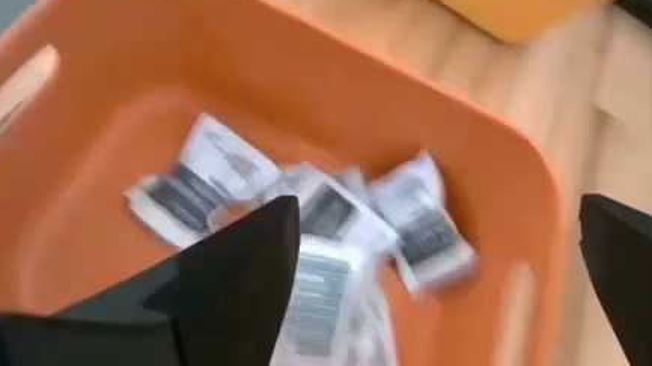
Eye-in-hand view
**Tell me how much farther the gripper must advance to line up with the orange bin @ 149,45. Report lengths in cm. Number only.**
10.5

**Am I to the right of the orange bin @ 149,45, meaning I should slide left? (yes/no)**
Yes

